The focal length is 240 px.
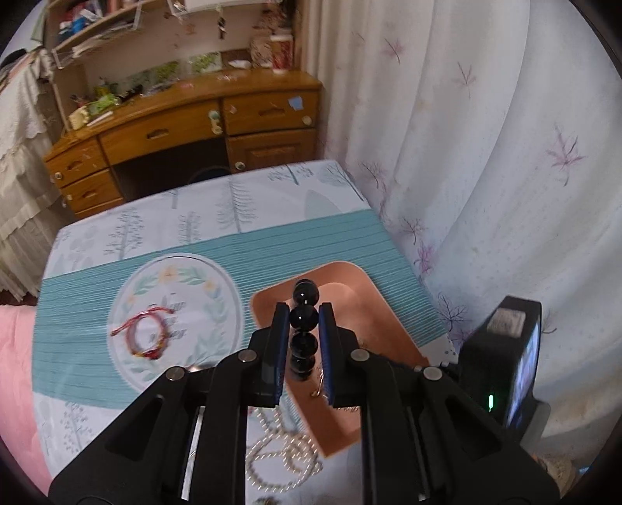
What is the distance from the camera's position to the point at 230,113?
0.71 metres

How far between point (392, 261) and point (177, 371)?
316 millimetres

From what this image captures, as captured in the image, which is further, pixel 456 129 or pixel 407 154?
pixel 407 154

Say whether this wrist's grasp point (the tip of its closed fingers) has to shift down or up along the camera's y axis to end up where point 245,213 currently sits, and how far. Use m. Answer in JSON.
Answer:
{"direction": "up", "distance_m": 0.085}

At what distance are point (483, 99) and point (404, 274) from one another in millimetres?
299

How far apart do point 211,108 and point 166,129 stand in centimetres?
18.1

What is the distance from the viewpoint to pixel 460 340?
40.5 centimetres

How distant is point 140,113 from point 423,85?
837 millimetres

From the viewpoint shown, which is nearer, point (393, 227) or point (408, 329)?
point (408, 329)

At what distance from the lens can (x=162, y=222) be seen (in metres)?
0.36

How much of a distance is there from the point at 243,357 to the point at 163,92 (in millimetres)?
1087

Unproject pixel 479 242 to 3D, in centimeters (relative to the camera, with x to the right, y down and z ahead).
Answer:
(26.5, -0.3, 29.4)

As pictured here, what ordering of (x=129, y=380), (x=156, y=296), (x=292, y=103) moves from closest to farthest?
(x=129, y=380) < (x=156, y=296) < (x=292, y=103)

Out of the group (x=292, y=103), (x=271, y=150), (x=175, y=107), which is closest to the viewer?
(x=175, y=107)

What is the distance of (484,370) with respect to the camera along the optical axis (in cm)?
8.1

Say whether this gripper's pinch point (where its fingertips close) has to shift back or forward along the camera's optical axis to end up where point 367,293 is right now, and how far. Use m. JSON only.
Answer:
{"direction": "forward", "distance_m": 0.140}

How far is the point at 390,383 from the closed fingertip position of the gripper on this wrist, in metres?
0.07

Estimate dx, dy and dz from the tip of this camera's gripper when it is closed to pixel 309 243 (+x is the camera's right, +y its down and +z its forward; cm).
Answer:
(0.7, -3.6, 21.5)

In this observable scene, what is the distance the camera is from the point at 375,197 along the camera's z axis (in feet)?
2.25

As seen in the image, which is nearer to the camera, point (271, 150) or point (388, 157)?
point (388, 157)

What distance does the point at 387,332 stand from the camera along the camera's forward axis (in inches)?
9.88

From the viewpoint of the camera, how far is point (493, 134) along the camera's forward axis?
0.754 ft

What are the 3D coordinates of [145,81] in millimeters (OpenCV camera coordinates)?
(-849, -873, 839)

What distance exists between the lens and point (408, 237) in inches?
22.27

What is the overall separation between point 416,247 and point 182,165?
2.792 feet

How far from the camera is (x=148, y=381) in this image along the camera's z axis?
0.682ft

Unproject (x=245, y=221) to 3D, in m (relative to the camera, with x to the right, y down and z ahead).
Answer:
(-0.093, -0.037, 0.369)
